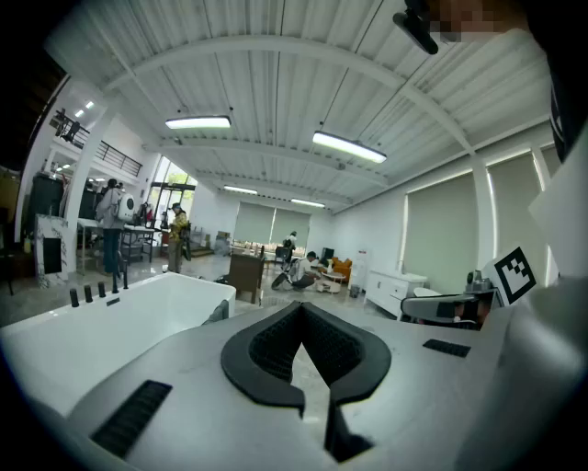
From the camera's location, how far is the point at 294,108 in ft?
5.069

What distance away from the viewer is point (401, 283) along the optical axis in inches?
72.46

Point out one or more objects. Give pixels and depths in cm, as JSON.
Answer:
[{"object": "cloth", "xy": [218, 313], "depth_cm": 72.7}]

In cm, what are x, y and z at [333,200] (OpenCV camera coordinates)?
(113.5, -118.9, 457.0)

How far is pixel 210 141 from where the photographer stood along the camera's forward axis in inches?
88.35

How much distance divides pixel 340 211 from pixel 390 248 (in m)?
3.098

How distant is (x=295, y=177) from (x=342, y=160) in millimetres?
1526

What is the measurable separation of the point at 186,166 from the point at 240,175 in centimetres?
171.2

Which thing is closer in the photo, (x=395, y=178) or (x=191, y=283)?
(x=191, y=283)

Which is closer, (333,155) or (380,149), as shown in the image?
(380,149)

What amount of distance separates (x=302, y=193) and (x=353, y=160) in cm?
216.4

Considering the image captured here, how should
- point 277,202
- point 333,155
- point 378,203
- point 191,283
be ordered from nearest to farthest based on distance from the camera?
point 191,283 → point 333,155 → point 378,203 → point 277,202

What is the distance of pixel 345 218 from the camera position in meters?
5.232

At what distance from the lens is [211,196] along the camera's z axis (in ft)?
16.266

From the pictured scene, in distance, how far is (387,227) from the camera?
10.138 ft

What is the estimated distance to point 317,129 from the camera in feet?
6.241

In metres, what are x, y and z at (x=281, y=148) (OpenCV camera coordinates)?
(-0.351, -1.696, 2.458)

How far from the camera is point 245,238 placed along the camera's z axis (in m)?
5.074
